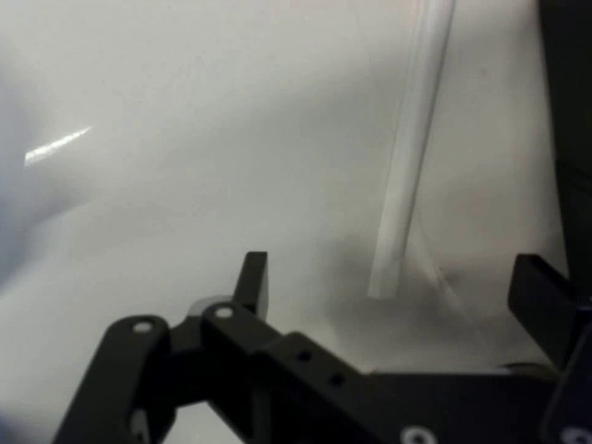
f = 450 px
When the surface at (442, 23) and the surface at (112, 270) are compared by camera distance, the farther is the surface at (112, 270).
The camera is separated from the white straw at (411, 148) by 18.9 centimeters.
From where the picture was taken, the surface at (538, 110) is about 18.4 centimeters away.
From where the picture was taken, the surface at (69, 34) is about 16.5 centimeters away.
